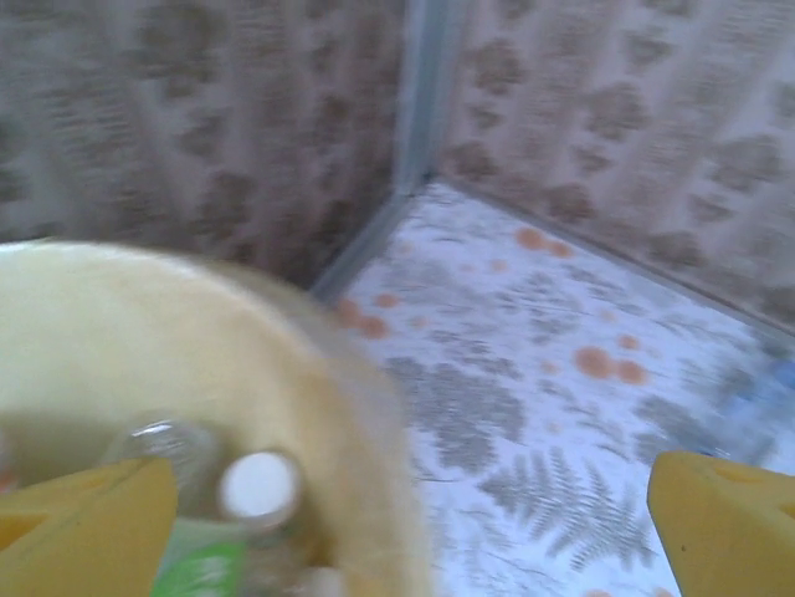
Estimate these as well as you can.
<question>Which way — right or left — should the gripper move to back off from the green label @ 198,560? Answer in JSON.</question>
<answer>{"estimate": "right"}</answer>
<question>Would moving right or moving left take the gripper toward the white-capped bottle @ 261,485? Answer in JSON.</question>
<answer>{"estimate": "left"}</answer>
